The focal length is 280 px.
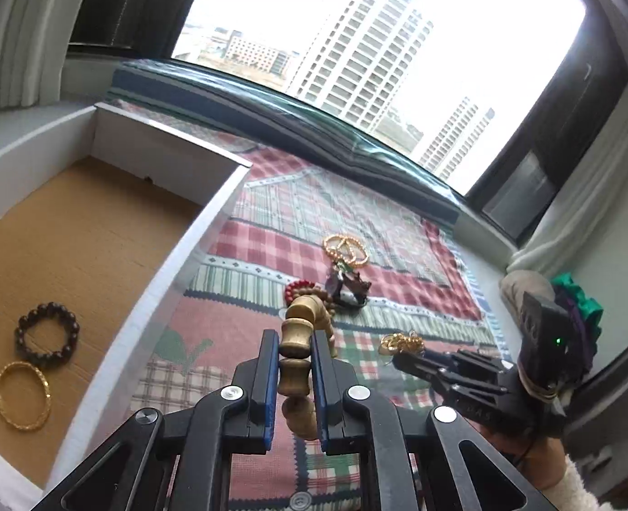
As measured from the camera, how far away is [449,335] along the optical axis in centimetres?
53.2

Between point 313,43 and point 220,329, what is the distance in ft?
2.68

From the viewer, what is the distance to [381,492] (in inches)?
1.62

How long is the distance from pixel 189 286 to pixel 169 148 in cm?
21.9

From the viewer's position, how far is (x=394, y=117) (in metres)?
0.86

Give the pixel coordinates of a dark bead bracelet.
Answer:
(48,335)

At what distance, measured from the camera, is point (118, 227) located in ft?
1.02

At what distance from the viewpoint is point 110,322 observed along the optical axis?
227mm

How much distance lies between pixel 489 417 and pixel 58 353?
377 mm

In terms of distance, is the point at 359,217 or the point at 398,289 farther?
the point at 359,217

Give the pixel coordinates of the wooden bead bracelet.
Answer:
(297, 353)

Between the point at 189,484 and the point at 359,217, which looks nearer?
the point at 189,484

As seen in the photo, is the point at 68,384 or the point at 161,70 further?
the point at 161,70

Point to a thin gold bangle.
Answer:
(22, 396)

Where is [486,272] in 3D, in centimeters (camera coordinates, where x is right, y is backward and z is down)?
(72.4, -101.5, 6.3)

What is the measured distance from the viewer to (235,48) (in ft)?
2.10

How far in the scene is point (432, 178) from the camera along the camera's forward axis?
3.102ft

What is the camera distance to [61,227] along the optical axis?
0.831 feet

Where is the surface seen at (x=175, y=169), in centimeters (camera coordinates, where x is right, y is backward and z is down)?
(-21.3, -38.7, -13.7)

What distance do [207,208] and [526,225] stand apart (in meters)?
1.70
